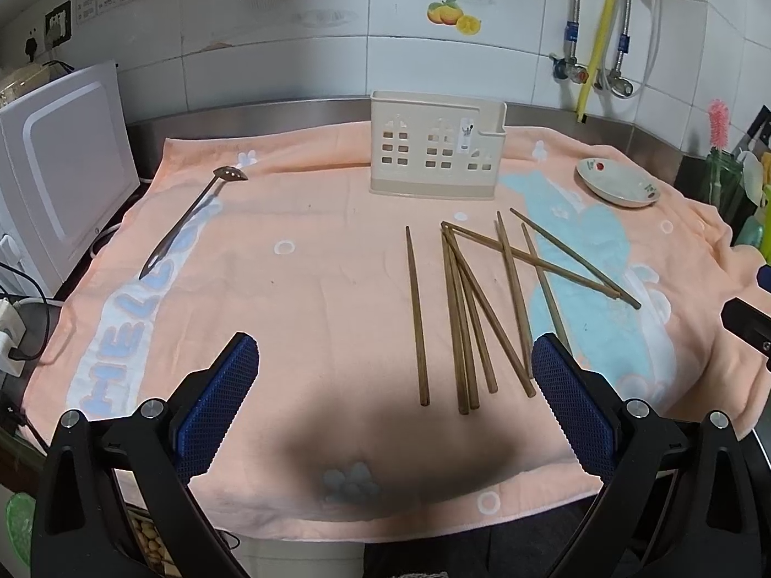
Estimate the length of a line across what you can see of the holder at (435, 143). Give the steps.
True size ~ 18.7 cm
Edges: (370, 142), (501, 150)
Size in pixels = sqrt((501 - 370)**2 + (150 - 142)**2) = 131 px
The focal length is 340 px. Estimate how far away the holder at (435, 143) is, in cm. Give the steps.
Depth = focal length * true size / size in pixels = 340 * 18.7 / 131 = 48.5 cm
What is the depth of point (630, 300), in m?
0.33
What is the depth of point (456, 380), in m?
0.26
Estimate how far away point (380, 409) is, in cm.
23.2
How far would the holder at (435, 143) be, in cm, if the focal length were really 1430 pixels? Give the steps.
Depth = focal length * true size / size in pixels = 1430 * 18.7 / 131 = 204.1 cm
